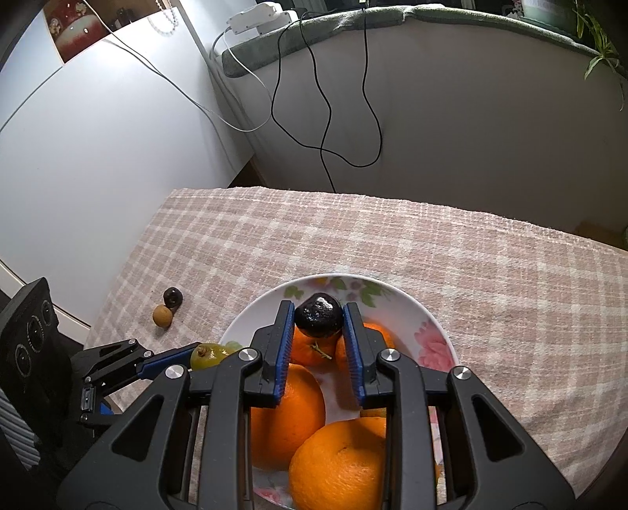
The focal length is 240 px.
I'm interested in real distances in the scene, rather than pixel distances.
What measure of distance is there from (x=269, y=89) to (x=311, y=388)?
0.554 metres

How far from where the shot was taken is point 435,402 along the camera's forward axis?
6.2cm

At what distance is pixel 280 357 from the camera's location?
0.078 metres

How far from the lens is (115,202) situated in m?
0.341

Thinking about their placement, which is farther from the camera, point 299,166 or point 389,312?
point 299,166

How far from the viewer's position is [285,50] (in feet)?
1.159

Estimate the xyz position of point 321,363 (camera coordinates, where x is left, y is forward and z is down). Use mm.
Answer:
(-4, 149, 77)

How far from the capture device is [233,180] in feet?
2.192

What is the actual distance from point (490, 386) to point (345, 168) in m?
0.552

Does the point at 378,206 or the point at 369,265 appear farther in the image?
the point at 378,206

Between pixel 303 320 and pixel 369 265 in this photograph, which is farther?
pixel 369 265

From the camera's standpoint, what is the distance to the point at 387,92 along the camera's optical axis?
376mm

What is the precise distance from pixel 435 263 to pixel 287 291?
0.129 m

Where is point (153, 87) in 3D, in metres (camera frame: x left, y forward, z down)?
(0.342, 0.338, -0.338)

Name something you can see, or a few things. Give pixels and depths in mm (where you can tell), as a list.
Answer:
- plate (428, 326): 137 mm
- white cabinet (98, 137)
- dark round fruit (318, 316): 112 mm

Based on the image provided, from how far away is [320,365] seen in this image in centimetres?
16.3

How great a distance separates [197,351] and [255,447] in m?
0.073

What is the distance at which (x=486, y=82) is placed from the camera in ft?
0.865
